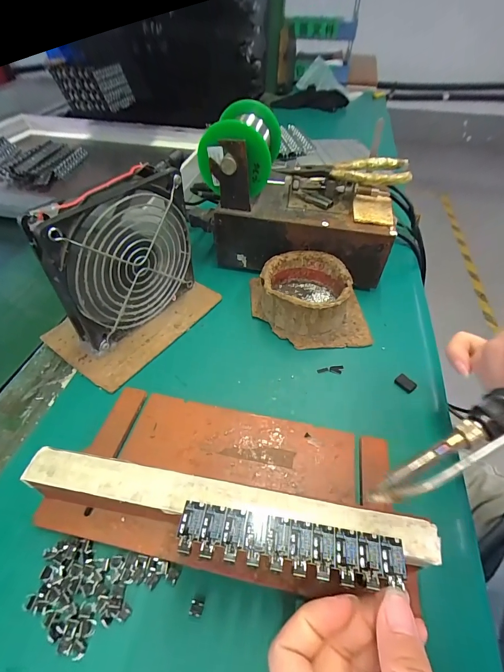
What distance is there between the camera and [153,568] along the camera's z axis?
0.180m

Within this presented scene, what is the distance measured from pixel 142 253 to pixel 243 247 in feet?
0.389

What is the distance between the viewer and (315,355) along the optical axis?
294mm

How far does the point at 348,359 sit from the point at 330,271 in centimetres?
9.6

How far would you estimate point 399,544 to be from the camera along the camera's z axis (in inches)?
6.36

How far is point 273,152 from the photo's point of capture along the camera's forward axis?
13.97 inches

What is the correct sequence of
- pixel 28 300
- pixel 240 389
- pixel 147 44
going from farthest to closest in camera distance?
pixel 147 44
pixel 28 300
pixel 240 389

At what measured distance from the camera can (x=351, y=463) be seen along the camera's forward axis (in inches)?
8.74

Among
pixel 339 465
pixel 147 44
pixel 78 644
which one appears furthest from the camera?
pixel 147 44

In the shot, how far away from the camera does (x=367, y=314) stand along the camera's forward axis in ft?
1.078

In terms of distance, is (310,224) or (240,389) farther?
(310,224)

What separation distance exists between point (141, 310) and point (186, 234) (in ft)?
0.262

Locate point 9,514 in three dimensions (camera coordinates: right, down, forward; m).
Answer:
(-0.149, 0.110, 0.202)

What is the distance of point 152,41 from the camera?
0.757m

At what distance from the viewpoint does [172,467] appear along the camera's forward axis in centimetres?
21.7

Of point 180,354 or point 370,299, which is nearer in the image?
point 180,354

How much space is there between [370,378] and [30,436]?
0.268 metres

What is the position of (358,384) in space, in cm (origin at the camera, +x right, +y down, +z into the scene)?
(9.0, 4.1, 27.7)

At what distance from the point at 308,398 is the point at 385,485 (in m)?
0.110

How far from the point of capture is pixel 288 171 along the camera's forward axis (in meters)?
0.327

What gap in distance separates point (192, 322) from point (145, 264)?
70 millimetres

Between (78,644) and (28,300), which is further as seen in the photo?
(28,300)

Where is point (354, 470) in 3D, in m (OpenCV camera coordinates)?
(0.069, 0.090, 0.220)
